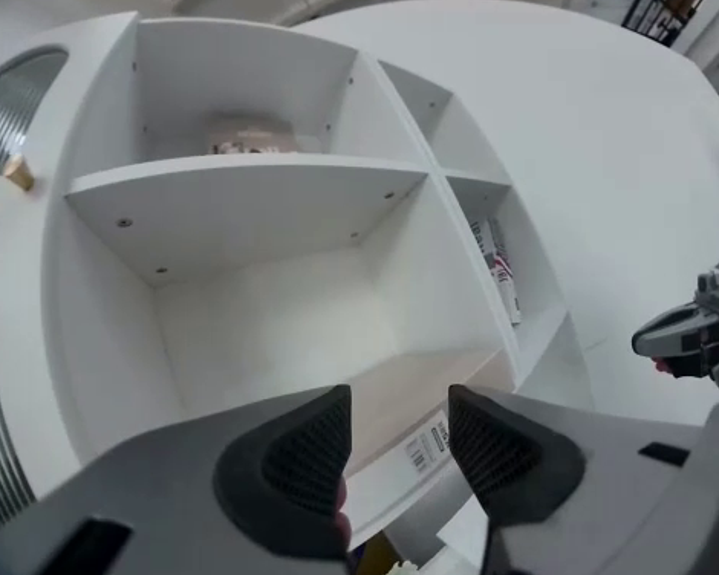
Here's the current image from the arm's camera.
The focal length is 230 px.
Measured in 3D, the distance from the point at 478,77 to the point at 374,193 is 89.6 centimeters.
The picture puts the point at 351,86 at a depth of 37.1 centimeters.
For the point at 325,266 versus the point at 196,239, closer to the camera is the point at 196,239.
Along the camera's viewing axis, the point at 374,193 is 30.0 centimeters out.
The point at 533,118 lies at a distance from the point at 351,86 of about 66.0 centimeters.
The point at 478,77 is at a depth of 63.1 centimeters.
